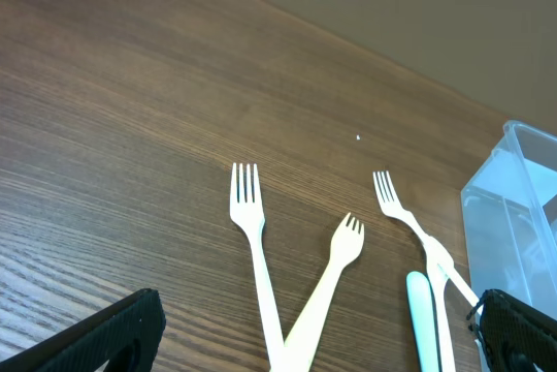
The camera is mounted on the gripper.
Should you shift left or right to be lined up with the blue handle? right
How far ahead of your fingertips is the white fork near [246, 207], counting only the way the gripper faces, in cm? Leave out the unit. 16.2
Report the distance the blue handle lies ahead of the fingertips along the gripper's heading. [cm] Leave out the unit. 13.5
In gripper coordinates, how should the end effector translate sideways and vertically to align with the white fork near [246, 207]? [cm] left by 6.1, then down by 6.0
